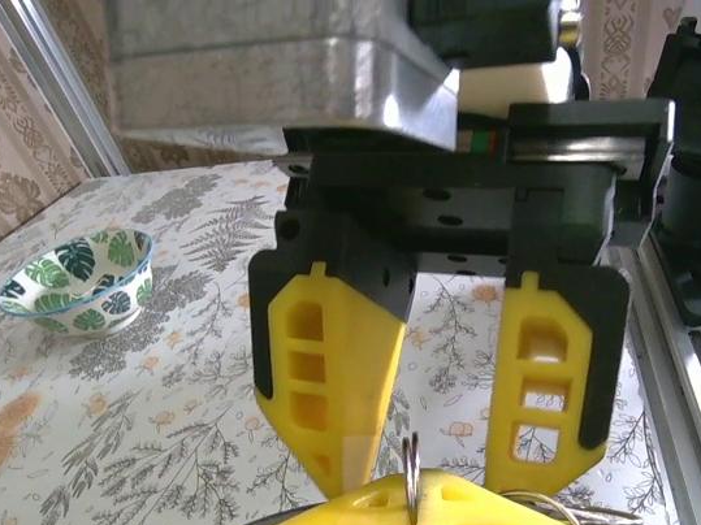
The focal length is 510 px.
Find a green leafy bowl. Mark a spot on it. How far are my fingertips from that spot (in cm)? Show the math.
Where the fingertips would meet: at (416, 497), depth ≈ 9.4 cm
Green leafy bowl: at (91, 280), depth ≈ 46.7 cm
Forward = object depth - fingertip depth = 46.7 - 9.4 = 37.3 cm
Right of the fingertips ≈ -29.4 cm
Down from the fingertips ≈ -6.5 cm
Total distance = √(forward² + right² + down²) = √(37.3² + (-29.4)² + (-6.5)²) = 47.9 cm
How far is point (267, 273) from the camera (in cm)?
12.7
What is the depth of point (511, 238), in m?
0.108
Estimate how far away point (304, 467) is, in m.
0.131
